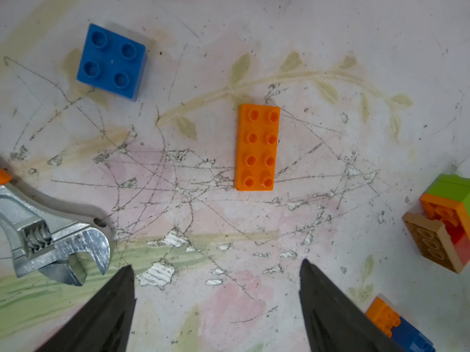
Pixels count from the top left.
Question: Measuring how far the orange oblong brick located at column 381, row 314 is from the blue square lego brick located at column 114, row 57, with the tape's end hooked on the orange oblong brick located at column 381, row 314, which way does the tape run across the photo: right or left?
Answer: left

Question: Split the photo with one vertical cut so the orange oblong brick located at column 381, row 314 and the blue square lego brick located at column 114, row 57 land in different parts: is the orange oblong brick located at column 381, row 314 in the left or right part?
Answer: right

